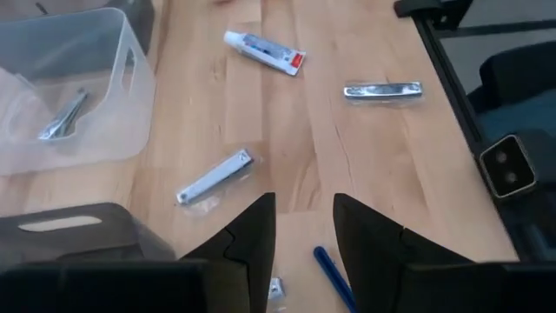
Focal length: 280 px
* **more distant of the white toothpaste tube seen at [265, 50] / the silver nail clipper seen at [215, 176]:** the white toothpaste tube
